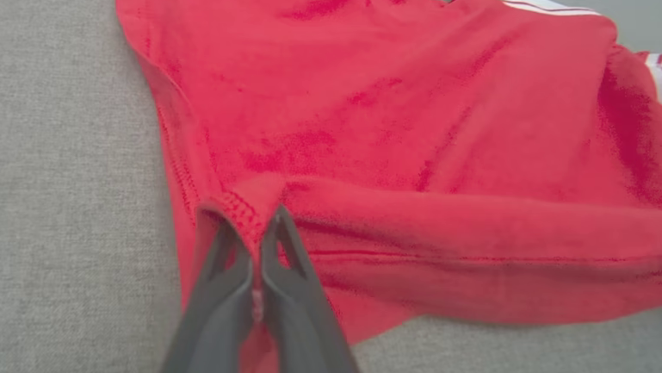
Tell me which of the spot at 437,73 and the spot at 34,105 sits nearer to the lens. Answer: spot at 34,105
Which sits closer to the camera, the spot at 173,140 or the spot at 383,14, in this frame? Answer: spot at 173,140
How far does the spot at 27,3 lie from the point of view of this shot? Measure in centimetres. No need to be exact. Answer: 21
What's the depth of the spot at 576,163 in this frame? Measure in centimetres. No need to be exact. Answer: 28
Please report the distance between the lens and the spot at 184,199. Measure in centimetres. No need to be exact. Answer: 17
